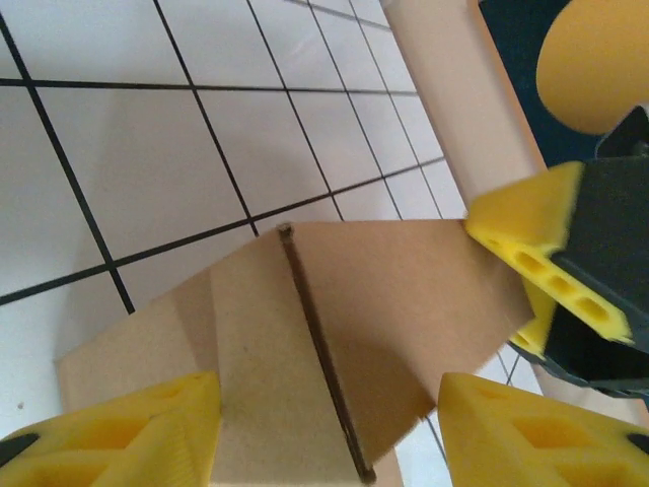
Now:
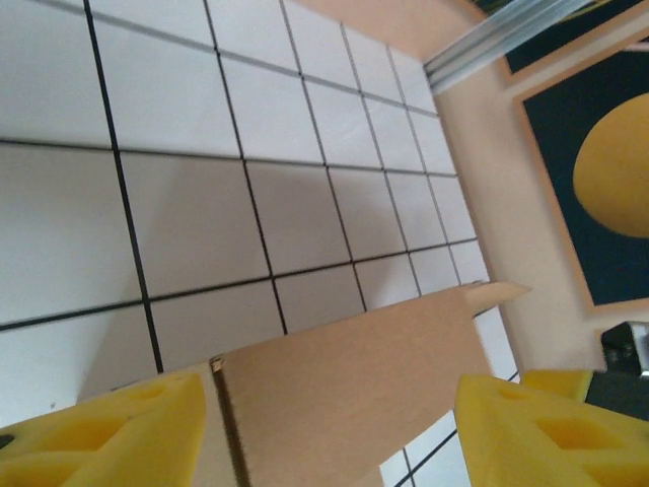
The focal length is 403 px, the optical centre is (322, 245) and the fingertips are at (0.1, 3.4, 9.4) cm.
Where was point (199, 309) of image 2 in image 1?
[175, 266]
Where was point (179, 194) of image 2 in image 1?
[124, 133]
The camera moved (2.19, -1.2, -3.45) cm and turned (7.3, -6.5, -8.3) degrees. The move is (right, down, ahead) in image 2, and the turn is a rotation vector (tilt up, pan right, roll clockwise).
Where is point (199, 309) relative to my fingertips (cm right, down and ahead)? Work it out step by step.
In image 1: (175, 266)
Lens distortion: small
With the camera's turn undone = (175, 266) rotated by (-7.3, 6.5, 8.3) degrees = (218, 298)
Shift in x = 218 − 199 = 19 px
Pixels from centre = 218 − 322 = -104 px
Depth = (focal length × move right − pixels from centre × move ahead) / shift = (403 × 2.19 − (-104) × (-3.45)) / 19 = (882.57 − 358.8) / 19 = 523.77 / 19 = 27.6 cm
Right of the camera = (x − centre x) × depth / focal length = (199 − 322) × 27.6 / 403 = -8.4 cm
Down from the camera = (y − centre y) × depth / focal length = (309 − 245) × 27.6 / 403 = 4.4 cm
From the fingertips = (right, down, depth) − fingertips = (-8.4, 4.4, 27.6) − (0.1, 3.4, 9.4) = (-8.5, 1.0, 18.2) cm
Between the fingers? no
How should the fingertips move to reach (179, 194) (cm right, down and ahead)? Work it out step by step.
In image 1: (124, 133)
Lens distortion: small
With the camera's turn undone = (124, 133) rotated by (-7.3, 6.5, 8.3) degrees = (196, 168)
Shift in y = 168 − 194 = -26 px
Pixels from centre = 168 − 245 = -77 px
Depth = (focal length × move down − pixels from centre × move ahead) / shift = (403 × (-1.2) − (-77) × (-3.45)) / (-26) = (-483.6 − 265.65) / (-26) = -749.25 / (-26) = 28.8 cm
Right of the camera = (x − centre x) × depth / focal length = (179 − 322) × 28.8 / 403 = -10.2 cm
Down from the camera = (y − centre y) × depth / focal length = (194 − 245) × 28.8 / 403 = -3.6 cm
From the fingertips = (right, down, depth) − fingertips = (-10.2, -3.6, 28.8) − (0.1, 3.4, 9.4) = (-10.3, -7.0, 19.4) cm
Between the fingers? no
